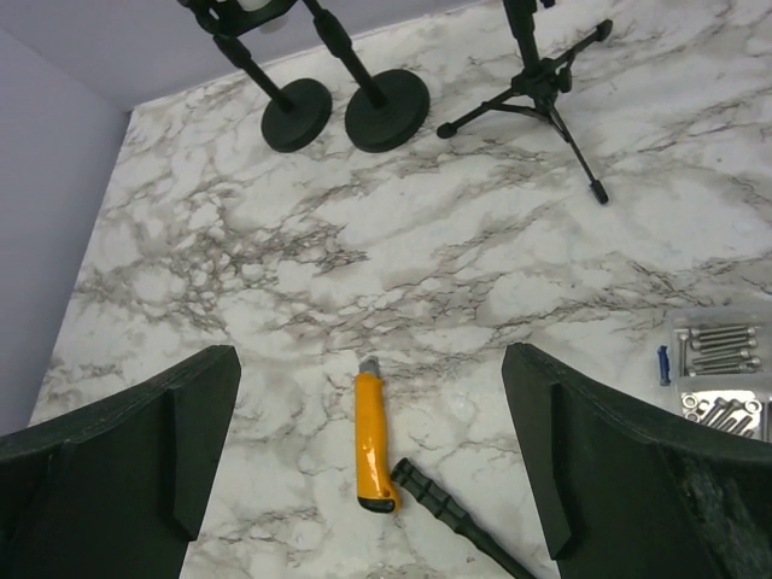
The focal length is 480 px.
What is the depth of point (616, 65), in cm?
46.2
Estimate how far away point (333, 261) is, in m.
0.542
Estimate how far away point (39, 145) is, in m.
0.767
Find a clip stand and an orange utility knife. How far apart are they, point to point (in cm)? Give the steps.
Clip stand: at (545, 77), depth ≈ 41.4 cm
Orange utility knife: at (376, 493), depth ≈ 40.9 cm
Offset in the image plane ≈ 39.3 cm
Depth offset = 41.4 − 40.9 = 0.5 cm
Total distance = √(offset in the image plane² + depth offset²) = √(39.3² + 0.5²) = 39.3 cm
